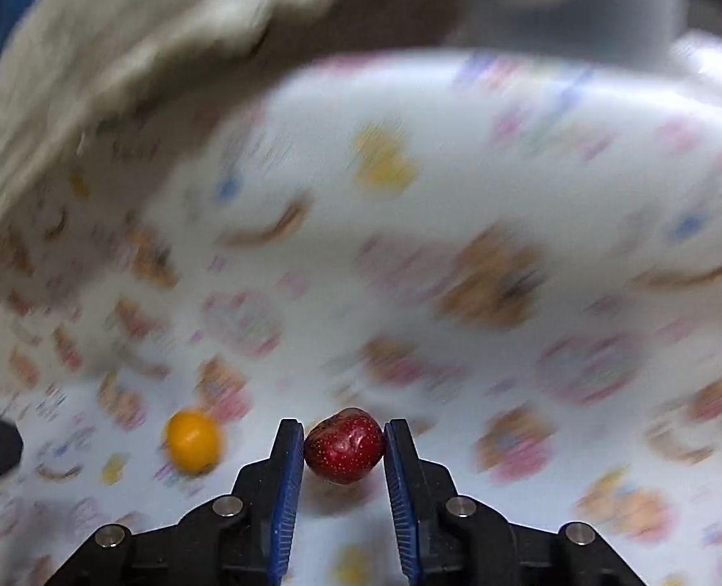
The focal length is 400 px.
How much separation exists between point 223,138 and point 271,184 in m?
0.020

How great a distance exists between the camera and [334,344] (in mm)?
139

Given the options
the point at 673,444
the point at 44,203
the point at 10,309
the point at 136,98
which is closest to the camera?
the point at 136,98

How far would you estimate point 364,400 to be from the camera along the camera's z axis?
0.148m

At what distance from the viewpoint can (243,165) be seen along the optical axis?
10.5 centimetres

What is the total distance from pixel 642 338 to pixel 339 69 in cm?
11.7

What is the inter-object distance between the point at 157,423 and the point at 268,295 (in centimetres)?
10.7

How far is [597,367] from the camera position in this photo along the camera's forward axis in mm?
112

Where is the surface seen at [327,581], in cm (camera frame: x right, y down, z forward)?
(-1.1, 10.3, 11.4)

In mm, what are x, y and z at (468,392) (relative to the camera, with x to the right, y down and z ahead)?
(38, 35, 133)

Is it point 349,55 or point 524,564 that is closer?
point 524,564

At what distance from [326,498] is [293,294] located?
0.083m

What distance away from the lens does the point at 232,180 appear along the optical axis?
0.108 metres

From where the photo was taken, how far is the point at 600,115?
7.2 cm

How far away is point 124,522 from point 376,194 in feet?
0.564

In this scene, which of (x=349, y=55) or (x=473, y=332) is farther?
(x=473, y=332)

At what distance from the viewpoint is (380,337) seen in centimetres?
13.1

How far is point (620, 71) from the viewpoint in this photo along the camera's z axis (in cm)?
7.5

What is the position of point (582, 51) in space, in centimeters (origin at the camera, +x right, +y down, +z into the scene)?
(5.8, -6.4, 7.7)

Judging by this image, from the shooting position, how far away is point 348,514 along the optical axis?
13.6 centimetres

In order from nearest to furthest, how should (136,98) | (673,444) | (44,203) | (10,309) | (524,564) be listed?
(524,564)
(136,98)
(673,444)
(44,203)
(10,309)

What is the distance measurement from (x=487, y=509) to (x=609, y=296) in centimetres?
6.7

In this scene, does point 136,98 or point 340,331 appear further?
point 340,331
